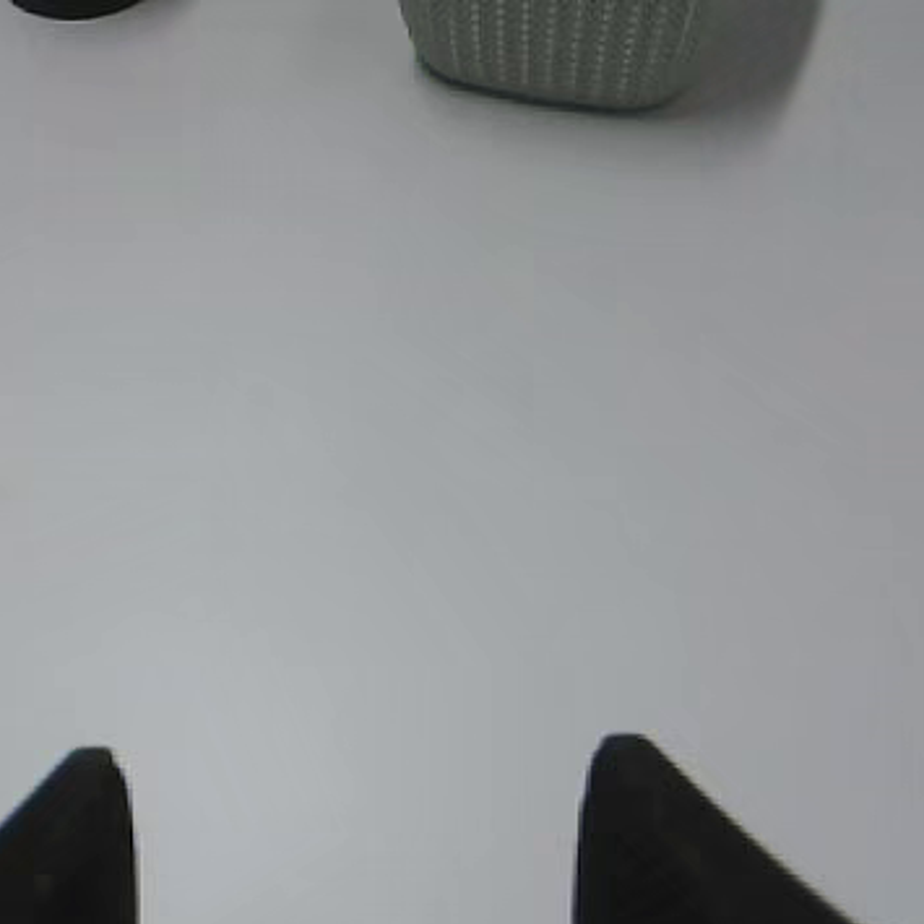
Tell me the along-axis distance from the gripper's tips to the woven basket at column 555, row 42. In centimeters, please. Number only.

43.5

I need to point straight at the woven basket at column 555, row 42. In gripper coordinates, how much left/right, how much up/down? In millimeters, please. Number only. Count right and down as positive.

(84, -56)

